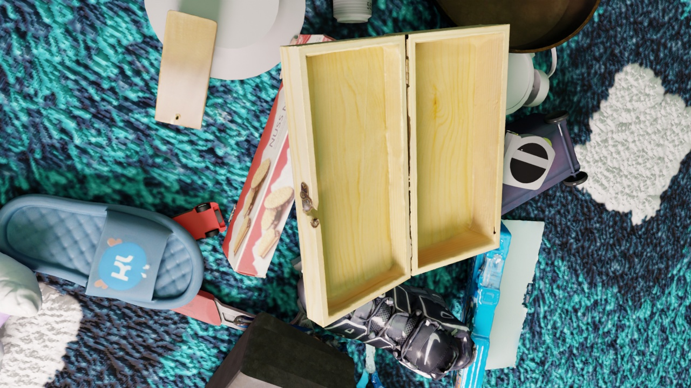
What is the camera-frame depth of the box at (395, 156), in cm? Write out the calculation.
Edge pixels: (329, 41), (329, 324)
Physical span across the line of sight ~ 27.8 cm
Span in pixels = 324 - 41 = 283 px
Focal length ~ 500 px
Distance from the camera = focal length * physical span / span in pixels = 500 * 27.8 / 283 = 49.1 cm
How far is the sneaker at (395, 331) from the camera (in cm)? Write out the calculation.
Edge pixels: (324, 327), (474, 354)
Physical span across the line of sight ~ 18.3 cm
Span in pixels = sqrt((474 - 324)**2 + (354 - 327)**2) = 152 px
Distance from the camera = focal length * physical span / span in pixels = 500 * 18.3 / 152 = 60.2 cm
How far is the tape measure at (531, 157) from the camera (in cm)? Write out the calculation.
Edge pixels: (528, 134), (528, 189)
Physical span across the line of sight ~ 6.5 cm
Span in pixels = 189 - 134 = 55 px
Distance from the camera = focal length * physical span / span in pixels = 500 * 6.5 / 55 = 59.1 cm
